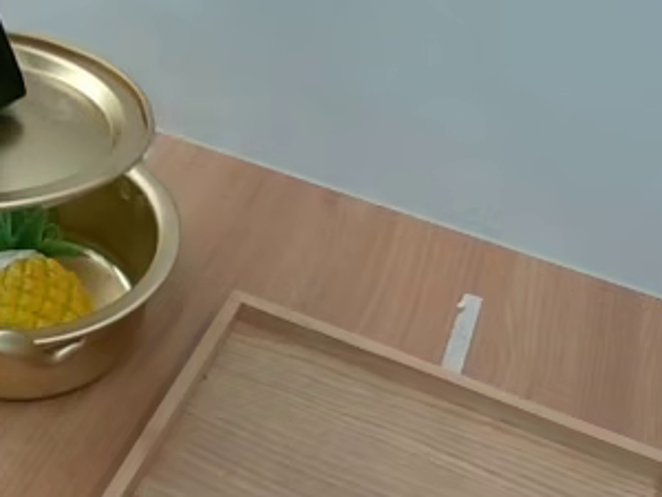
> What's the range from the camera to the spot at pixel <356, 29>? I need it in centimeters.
53 centimeters
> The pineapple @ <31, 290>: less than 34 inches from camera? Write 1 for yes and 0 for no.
1
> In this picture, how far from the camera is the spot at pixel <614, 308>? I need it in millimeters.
566 millimeters
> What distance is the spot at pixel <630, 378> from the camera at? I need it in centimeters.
52 centimeters
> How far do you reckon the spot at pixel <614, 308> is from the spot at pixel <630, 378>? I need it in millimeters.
59 millimeters
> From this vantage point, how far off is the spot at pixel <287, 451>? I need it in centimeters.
43 centimeters
